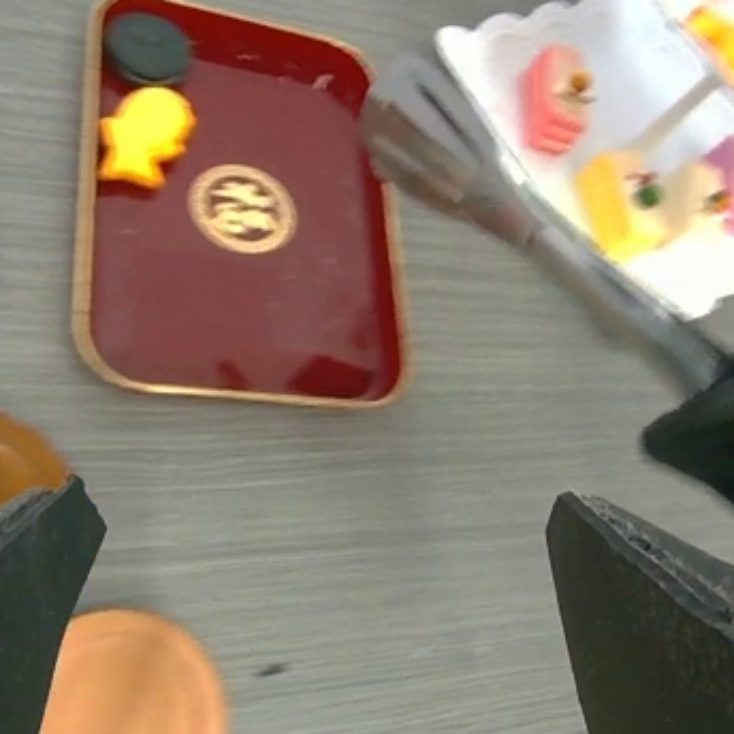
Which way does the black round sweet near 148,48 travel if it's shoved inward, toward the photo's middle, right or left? Right
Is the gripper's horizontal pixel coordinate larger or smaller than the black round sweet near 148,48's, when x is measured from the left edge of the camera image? Larger
